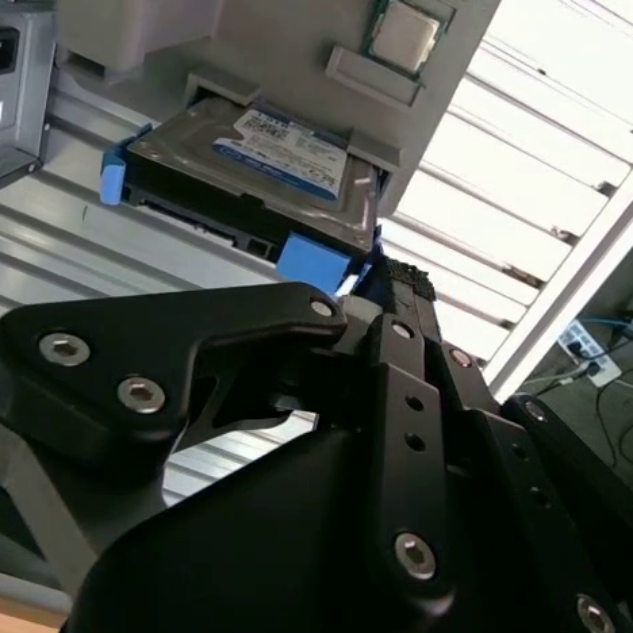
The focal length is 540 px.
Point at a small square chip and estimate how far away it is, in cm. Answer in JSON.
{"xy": [406, 34], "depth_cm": 29.6}
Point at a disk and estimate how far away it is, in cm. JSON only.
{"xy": [256, 162], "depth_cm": 23.8}
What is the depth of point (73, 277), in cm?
41.1
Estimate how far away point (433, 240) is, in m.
0.382
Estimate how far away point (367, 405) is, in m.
0.095
